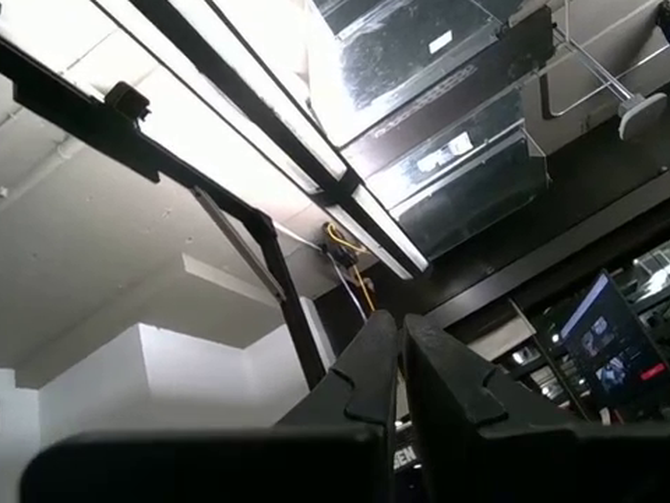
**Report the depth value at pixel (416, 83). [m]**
Somewhere near 2.17 meters.

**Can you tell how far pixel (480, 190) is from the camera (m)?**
Close to 3.17 meters.

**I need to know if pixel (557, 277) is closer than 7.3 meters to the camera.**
Yes

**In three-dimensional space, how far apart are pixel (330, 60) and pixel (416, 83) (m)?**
roughly 0.47 meters

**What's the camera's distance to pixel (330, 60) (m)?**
I'd estimate 1.94 meters.

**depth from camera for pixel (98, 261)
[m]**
Depth: 2.96 meters.

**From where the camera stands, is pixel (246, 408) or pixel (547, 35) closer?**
That's pixel (547, 35).

